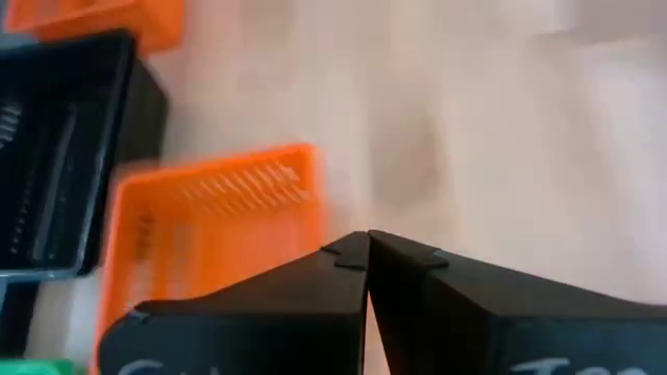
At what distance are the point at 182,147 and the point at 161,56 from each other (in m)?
0.094

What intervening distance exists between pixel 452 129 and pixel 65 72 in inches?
11.49

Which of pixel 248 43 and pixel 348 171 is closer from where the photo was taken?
pixel 348 171

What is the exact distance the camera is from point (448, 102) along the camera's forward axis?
0.689ft

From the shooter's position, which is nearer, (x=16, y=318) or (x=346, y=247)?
(x=346, y=247)

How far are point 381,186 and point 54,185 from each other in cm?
25.8

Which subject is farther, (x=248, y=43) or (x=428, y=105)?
(x=248, y=43)

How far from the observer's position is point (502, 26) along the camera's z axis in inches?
8.53

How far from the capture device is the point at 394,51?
0.746ft

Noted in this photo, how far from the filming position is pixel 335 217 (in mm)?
204

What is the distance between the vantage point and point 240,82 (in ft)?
0.817

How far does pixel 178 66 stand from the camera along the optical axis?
26.8 centimetres

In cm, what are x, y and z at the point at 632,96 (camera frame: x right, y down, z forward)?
(16.8, -5.3, 19.0)

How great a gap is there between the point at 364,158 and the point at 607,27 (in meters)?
0.167

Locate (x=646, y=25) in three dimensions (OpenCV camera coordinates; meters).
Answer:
(0.184, -0.098, 0.198)

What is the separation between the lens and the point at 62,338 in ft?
0.756

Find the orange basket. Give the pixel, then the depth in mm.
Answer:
(210, 229), 229 mm

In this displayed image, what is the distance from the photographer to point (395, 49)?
0.746ft
